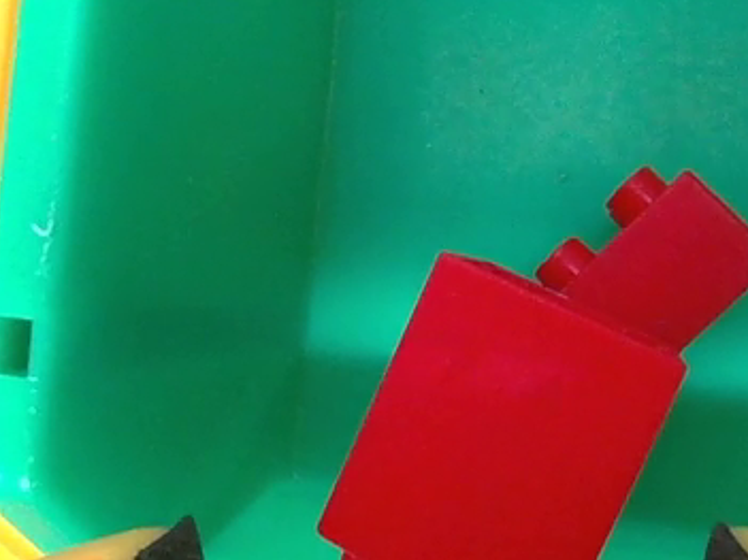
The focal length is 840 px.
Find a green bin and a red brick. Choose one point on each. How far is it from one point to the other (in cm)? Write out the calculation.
Green bin: at (145, 160), depth ≈ 11.1 cm
Red brick: at (508, 448), depth ≈ 10.2 cm
Difference across the image ≈ 6.0 cm
Depth difference = 11.1 - 10.2 = 0.9 cm
Straight-line distance = √(difference across the image² + depth difference²) = √(6.0² + 0.9²) = 6.1 cm
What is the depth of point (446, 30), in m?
0.167
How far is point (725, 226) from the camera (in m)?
0.125
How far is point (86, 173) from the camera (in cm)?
10.0
